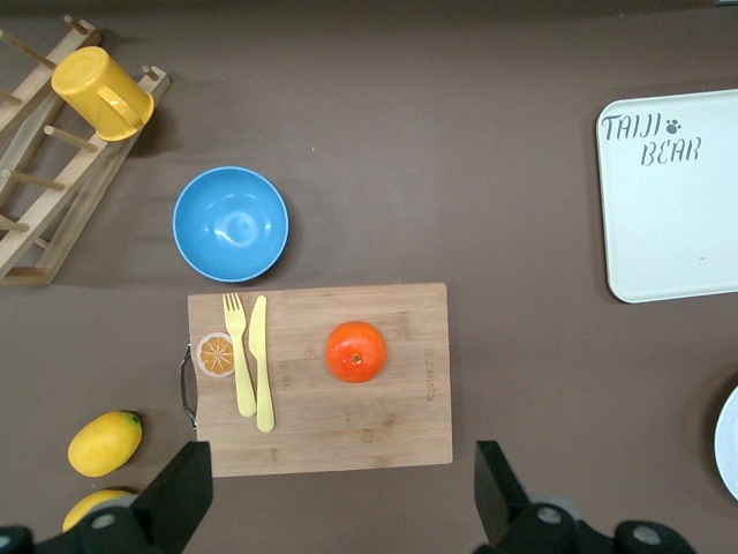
In this image, the depth of the orange is roughly 52.3 centimeters.
